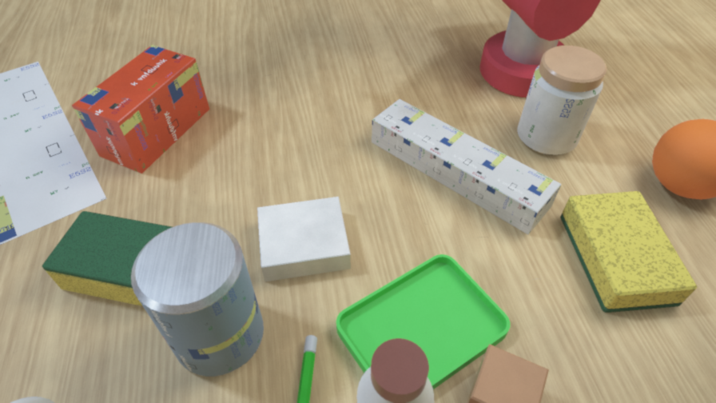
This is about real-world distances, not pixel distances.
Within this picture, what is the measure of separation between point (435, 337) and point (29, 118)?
1.757 ft

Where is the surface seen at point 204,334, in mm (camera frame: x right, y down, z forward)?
(-105, 91, 349)

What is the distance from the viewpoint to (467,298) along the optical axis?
0.45m

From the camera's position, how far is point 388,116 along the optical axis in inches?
21.92

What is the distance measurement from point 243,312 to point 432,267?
7.19 inches

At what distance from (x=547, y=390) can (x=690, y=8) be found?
0.68m

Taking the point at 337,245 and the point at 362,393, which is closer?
the point at 362,393

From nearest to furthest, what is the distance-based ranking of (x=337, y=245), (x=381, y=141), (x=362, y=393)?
(x=362, y=393) → (x=337, y=245) → (x=381, y=141)

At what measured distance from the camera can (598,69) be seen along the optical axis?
499 millimetres

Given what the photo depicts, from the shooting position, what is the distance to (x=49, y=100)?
0.63 metres

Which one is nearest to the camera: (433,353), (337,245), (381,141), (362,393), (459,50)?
(362,393)

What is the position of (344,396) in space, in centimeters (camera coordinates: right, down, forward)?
(-1.0, 15.0, 39.5)

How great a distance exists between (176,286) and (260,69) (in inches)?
16.21

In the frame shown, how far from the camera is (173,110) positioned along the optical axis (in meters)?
0.56

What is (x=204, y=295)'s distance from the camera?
327 millimetres

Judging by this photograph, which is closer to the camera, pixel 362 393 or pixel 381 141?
pixel 362 393

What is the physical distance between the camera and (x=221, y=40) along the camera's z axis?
2.355ft

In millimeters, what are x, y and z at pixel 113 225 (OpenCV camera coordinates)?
(-218, 22, 456)

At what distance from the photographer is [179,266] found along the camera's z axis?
34.2 centimetres

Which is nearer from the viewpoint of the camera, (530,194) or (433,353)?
(433,353)

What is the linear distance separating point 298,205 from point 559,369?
10.48 inches

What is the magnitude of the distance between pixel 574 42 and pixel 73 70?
68.0 centimetres

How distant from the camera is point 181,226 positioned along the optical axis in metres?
0.36
